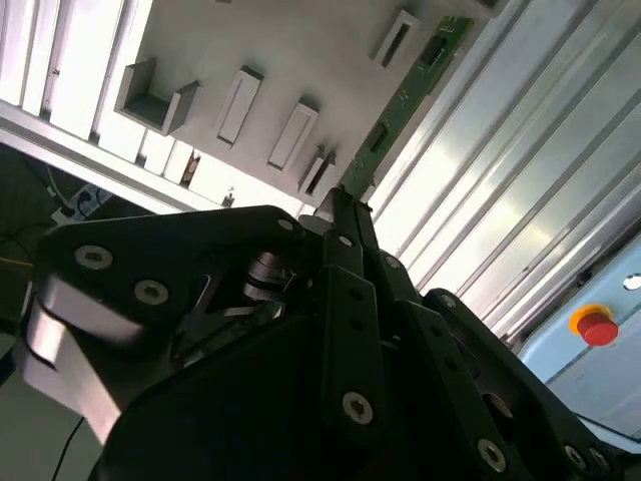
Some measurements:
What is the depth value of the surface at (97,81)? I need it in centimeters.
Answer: 30 cm
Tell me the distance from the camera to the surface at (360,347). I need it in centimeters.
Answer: 8 cm
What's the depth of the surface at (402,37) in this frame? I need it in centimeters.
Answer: 26 cm
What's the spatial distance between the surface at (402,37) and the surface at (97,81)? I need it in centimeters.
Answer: 23 cm
